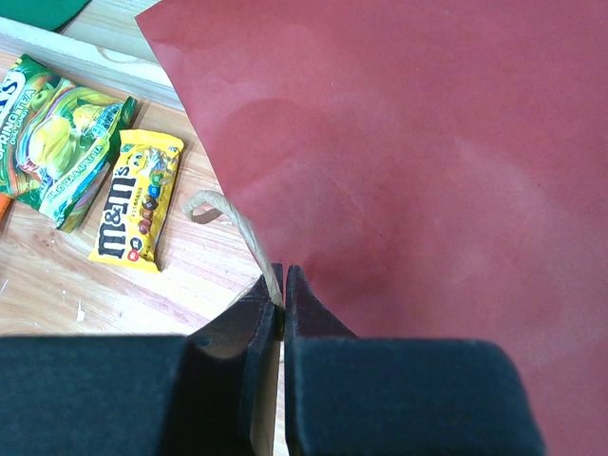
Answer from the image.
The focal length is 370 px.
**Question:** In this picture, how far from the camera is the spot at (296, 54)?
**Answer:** 197 mm

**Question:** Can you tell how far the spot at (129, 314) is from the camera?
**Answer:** 322 mm

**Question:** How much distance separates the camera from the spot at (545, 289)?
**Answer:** 151 mm

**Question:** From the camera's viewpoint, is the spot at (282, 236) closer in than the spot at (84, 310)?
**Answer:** yes

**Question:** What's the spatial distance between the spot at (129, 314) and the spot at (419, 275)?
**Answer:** 265 mm

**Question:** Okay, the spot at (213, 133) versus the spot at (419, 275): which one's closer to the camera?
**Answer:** the spot at (419, 275)

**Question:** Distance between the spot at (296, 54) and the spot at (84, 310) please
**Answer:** 290 mm

